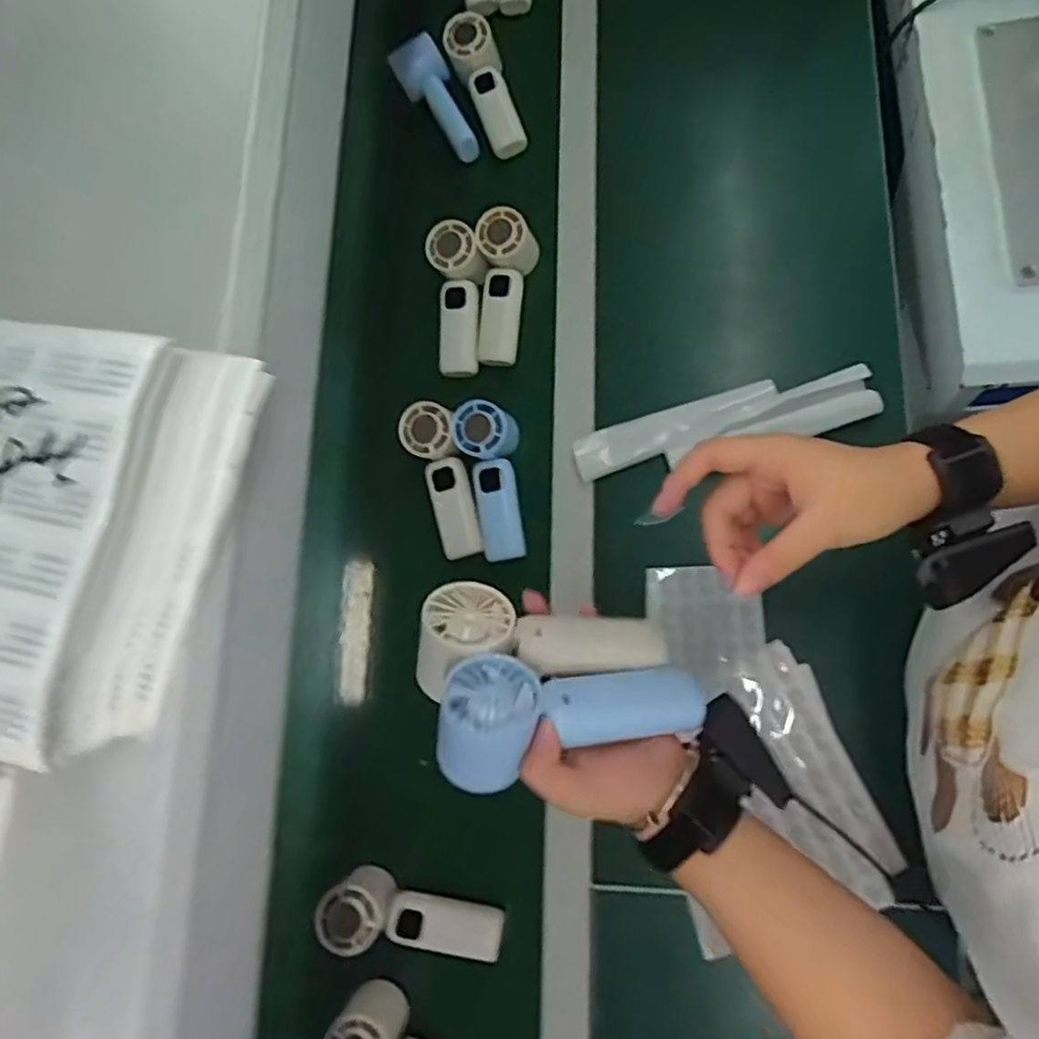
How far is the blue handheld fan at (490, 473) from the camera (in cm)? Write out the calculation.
Opposite edges: (484, 399), (493, 562)
Real size: about 16.1 cm
Size in the image = sqrt((493 - 484)^2 + (562 - 399)^2) = 163 px
Focal length: about 680 px
Depth = focal length * real size / size in the image = 680 * 16.1 / 163 = 67.2 cm
